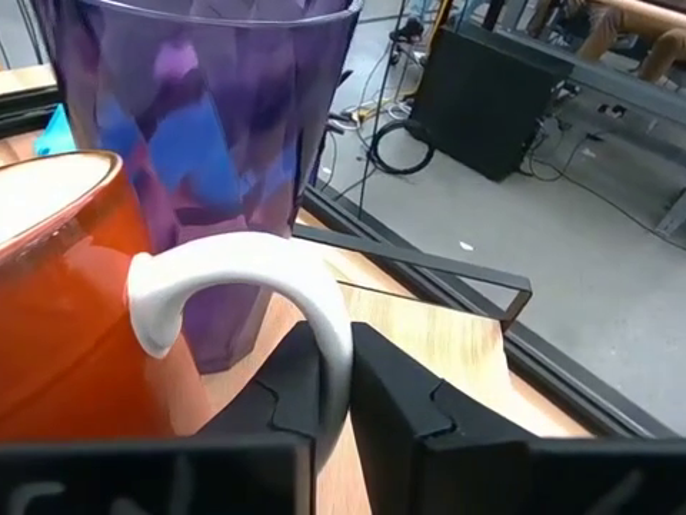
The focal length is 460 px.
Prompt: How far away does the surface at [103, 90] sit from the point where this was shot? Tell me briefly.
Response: I'd say 11 cm.

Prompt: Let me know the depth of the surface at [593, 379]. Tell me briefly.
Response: Roughly 163 cm from the viewpoint.

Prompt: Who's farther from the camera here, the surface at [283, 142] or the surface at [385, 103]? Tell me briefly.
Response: My answer is the surface at [385, 103].

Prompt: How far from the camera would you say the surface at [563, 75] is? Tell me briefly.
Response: I'd estimate 215 cm.

